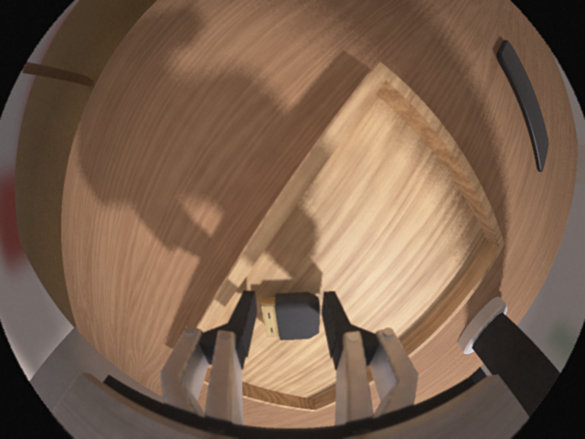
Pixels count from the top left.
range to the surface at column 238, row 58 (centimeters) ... 7.2
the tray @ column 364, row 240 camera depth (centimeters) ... 9.8
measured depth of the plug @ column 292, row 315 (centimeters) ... 9.6
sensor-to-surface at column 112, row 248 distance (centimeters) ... 10.0
